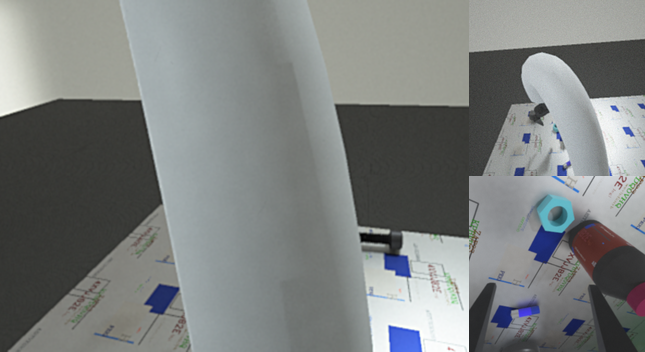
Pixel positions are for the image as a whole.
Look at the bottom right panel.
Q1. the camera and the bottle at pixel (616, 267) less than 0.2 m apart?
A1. yes

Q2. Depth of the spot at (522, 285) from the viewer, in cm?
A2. 26.3

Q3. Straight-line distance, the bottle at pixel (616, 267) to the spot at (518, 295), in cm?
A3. 17.6

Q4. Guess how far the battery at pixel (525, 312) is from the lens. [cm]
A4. 28.3

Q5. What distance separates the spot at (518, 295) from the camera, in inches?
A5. 10.7

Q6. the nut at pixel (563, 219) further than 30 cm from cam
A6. no

